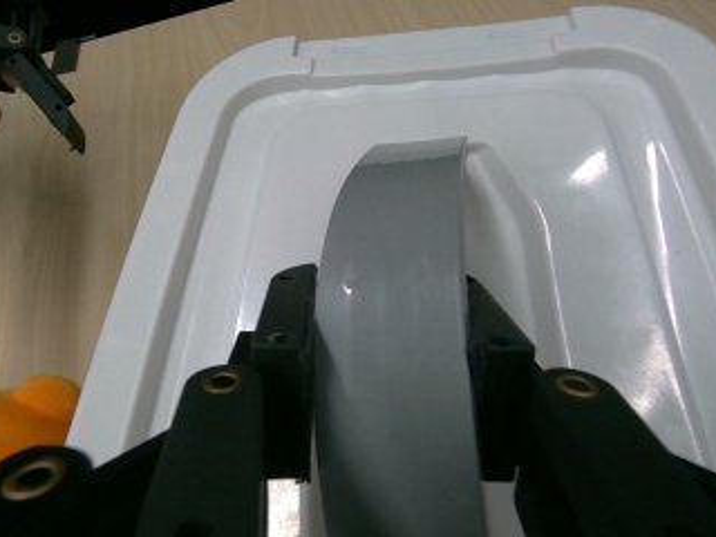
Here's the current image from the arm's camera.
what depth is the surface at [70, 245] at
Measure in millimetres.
Its depth is about 303 millimetres.
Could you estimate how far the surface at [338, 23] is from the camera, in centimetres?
Approximately 39.3 centimetres.
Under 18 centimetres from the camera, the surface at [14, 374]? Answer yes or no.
no
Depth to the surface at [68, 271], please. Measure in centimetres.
The surface at [68, 271] sits about 29.2 centimetres away.
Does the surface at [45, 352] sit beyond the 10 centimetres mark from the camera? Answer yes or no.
yes
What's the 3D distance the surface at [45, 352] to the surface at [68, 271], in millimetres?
~53 millimetres
